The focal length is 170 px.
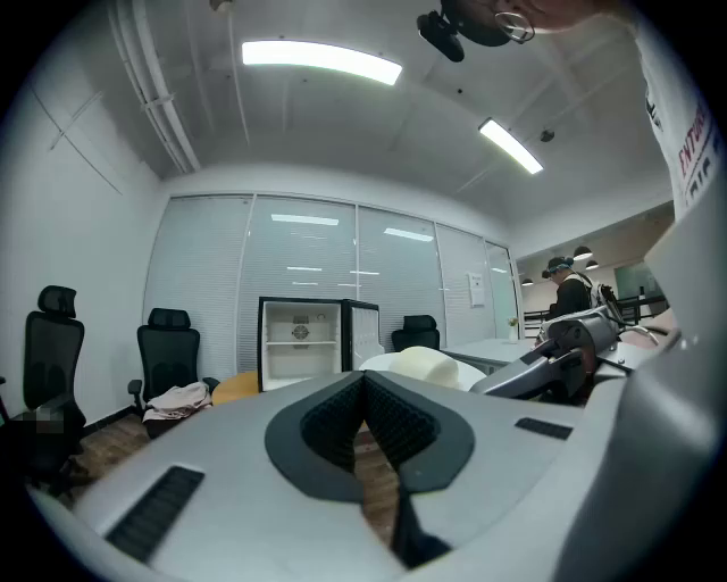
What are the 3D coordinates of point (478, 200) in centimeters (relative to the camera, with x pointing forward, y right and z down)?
(257.3, 209.0, -161.1)

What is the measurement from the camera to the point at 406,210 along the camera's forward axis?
1969 millimetres

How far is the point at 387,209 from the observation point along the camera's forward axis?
6.149 feet

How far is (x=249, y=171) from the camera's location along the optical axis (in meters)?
1.437

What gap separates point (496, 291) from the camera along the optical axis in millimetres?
2336

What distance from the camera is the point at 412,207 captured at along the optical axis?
2027 mm

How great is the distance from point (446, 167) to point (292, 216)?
264.3cm

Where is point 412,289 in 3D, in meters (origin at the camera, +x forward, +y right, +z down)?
(1.784, 0.523, 0.003)

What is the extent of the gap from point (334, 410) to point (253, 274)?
5.138 feet

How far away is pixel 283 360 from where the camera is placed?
863 millimetres

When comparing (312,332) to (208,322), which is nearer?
(312,332)

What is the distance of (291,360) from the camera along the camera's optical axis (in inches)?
34.63

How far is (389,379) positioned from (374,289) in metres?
1.549

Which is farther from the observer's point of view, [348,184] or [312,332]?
[348,184]

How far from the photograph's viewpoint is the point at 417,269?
1855mm

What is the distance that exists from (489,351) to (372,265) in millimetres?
1385

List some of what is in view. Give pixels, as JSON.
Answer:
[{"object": "plate", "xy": [381, 365]}]

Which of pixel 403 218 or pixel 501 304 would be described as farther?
pixel 501 304
